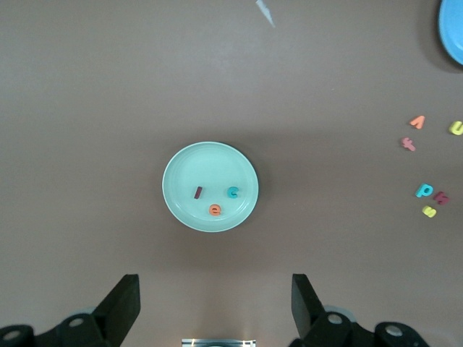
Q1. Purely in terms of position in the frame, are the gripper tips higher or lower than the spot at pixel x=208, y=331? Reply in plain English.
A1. In the frame, the gripper tips appear higher than the spot at pixel x=208, y=331.

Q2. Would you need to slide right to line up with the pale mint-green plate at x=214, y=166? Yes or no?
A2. no

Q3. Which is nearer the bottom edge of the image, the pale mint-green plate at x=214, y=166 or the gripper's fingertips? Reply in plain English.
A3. The gripper's fingertips are nearer the bottom of the image than the pale mint-green plate at x=214, y=166.

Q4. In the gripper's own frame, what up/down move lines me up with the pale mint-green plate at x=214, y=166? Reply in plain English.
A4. The gripper should go 1.8 inches up.

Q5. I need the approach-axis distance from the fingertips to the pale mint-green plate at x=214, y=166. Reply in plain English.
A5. Approx. 16.7 inches.

